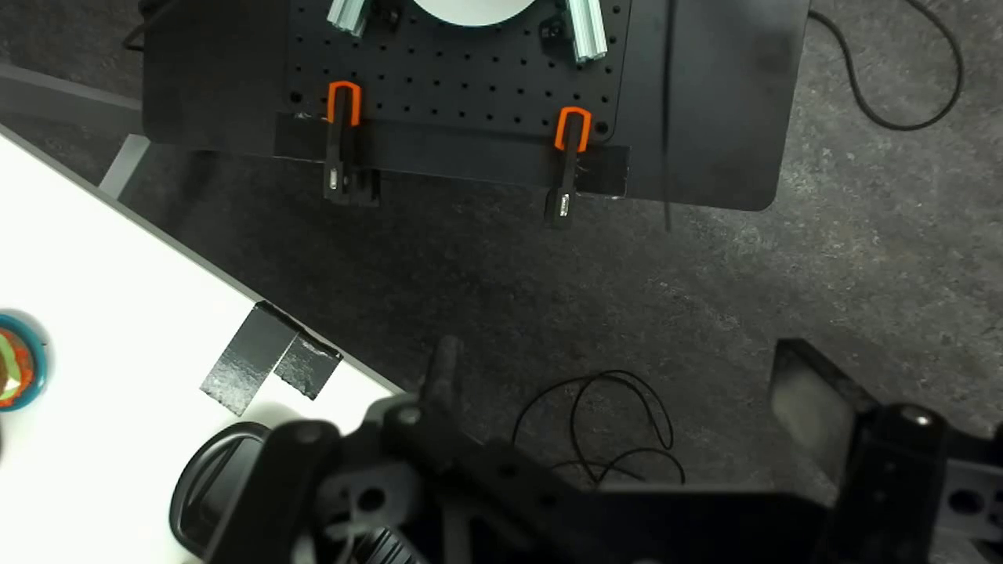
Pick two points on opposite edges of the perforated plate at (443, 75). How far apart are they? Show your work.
Actual size ≈ 30.1 cm
Edge pixels: (288, 46), (620, 71)
Size in pixels = √((620 − 288)² + (71 − 46)²) = 333 px
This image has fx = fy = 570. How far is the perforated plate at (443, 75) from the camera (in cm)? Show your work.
Depth = focal length × actual size ÷ size in pixels = 570 × 30.1 ÷ 333 = 51.5 cm
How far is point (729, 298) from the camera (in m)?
1.322
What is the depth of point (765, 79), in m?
0.517
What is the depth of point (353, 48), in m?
0.520
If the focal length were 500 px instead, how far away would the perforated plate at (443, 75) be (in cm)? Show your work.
Depth = focal length × actual size ÷ size in pixels = 500 × 30.1 ÷ 333 = 45.2 cm
